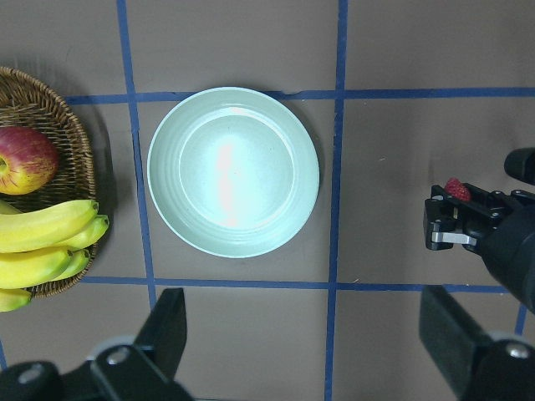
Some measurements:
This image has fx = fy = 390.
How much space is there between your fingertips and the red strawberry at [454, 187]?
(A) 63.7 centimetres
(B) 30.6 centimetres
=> (B) 30.6 centimetres
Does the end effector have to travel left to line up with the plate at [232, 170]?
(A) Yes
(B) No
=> (A) Yes
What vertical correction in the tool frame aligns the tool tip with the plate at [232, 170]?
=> 0.9 centimetres up
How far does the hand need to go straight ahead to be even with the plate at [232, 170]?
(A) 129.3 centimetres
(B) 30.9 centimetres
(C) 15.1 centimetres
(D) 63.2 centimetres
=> (B) 30.9 centimetres
